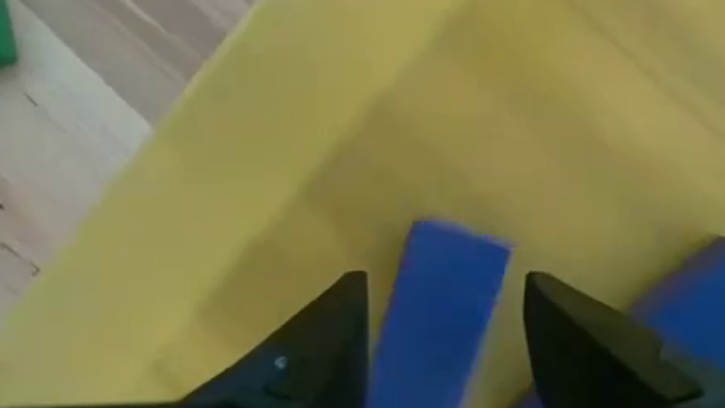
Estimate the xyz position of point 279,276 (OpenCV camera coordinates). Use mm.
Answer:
(-24, 21, 160)

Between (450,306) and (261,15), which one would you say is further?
(261,15)

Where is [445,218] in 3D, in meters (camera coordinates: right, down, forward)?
(0.023, 0.004, 0.149)

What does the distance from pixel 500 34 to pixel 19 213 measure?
0.507 ft

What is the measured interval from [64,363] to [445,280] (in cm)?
13.2

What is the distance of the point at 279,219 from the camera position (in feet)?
0.52

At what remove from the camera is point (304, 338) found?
0.250 feet

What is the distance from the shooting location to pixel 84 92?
17.0 centimetres

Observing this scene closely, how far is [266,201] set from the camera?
0.525 feet

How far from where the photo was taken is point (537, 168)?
0.472 feet

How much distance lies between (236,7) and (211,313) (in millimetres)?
89

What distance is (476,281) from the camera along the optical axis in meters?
0.11

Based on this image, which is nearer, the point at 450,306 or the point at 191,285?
the point at 450,306

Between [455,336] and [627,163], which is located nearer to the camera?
[455,336]

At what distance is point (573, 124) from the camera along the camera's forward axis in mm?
141

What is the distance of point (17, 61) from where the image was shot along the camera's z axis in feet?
0.57

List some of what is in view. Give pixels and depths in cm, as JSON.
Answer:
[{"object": "yellow tray", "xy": [266, 119], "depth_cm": 15.9}, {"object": "purple block", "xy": [431, 351], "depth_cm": 11.4}]

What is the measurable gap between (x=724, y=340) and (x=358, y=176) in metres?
0.10
